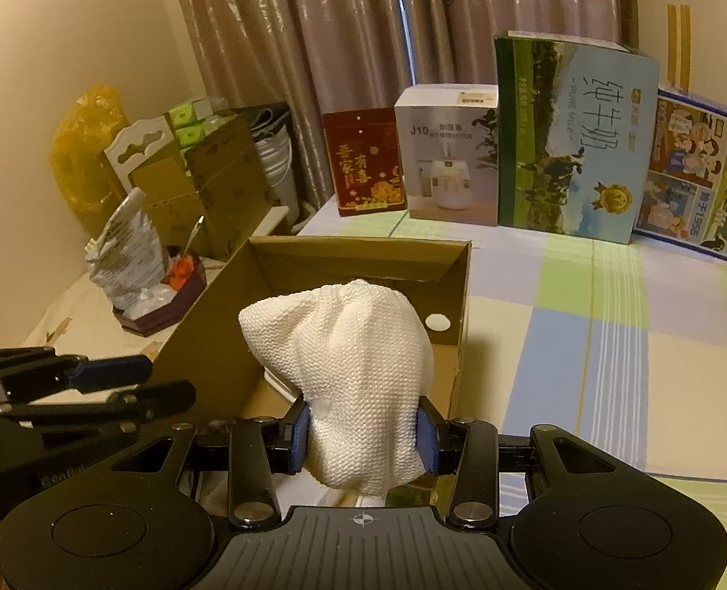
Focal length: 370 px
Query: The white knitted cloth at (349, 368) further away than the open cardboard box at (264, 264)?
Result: no
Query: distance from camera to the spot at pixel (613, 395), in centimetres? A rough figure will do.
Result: 30 centimetres
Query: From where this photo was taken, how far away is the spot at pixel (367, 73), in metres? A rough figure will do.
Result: 1.31 metres
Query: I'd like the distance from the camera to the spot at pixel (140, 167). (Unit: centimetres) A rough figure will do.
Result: 101 centimetres
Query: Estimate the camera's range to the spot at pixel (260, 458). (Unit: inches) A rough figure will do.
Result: 3 inches
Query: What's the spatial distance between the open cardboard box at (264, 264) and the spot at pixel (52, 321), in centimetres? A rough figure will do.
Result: 135 centimetres
